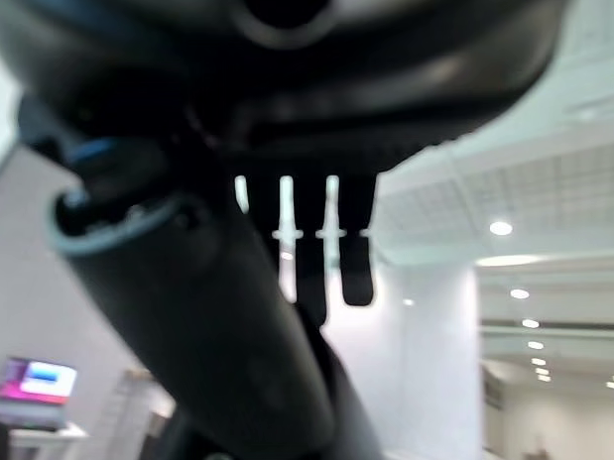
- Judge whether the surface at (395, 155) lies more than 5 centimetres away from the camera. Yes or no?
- yes
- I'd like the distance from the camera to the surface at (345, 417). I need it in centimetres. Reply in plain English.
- About 7.5 centimetres.
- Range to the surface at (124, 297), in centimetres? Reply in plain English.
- 6.0 centimetres from the camera.
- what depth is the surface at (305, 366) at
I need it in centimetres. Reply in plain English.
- Around 7.2 centimetres.
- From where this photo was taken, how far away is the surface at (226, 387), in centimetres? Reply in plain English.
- Approximately 6.6 centimetres.
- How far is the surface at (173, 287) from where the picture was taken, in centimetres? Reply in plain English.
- About 5.8 centimetres.
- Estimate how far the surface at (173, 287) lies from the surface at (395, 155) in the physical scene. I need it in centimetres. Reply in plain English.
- Roughly 5.5 centimetres.
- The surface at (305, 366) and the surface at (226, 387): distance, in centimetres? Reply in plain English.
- roughly 1.9 centimetres
